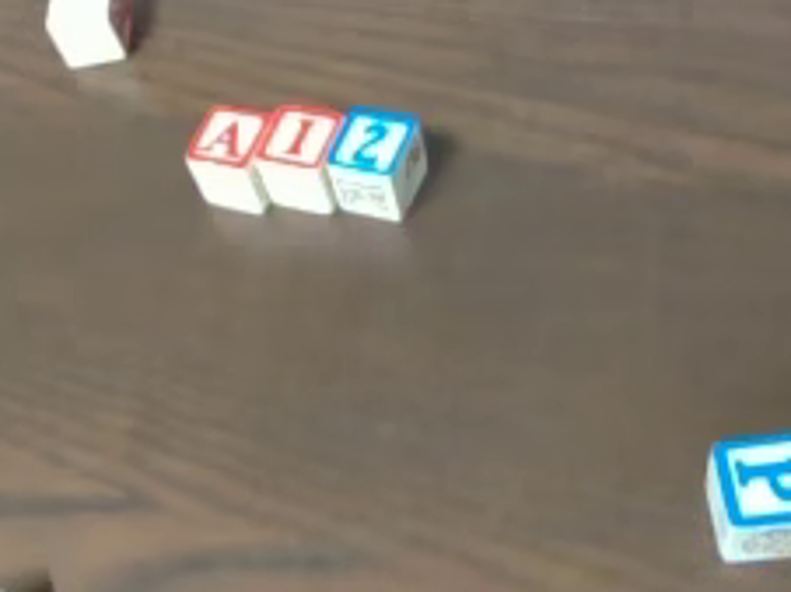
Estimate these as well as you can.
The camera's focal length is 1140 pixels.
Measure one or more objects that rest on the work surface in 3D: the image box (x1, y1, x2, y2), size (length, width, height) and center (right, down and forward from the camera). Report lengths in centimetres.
- white cube block: [326, 109, 427, 221]; [3.2, 3.1, 3.2]; [-0.6, -4.9, 47.0] cm
- white cube block: [252, 105, 346, 214]; [3.3, 2.7, 3.2]; [-3.7, -5.3, 48.0] cm
- white cube block: [186, 105, 270, 214]; [3.3, 3.0, 3.2]; [-6.6, -5.5, 48.6] cm

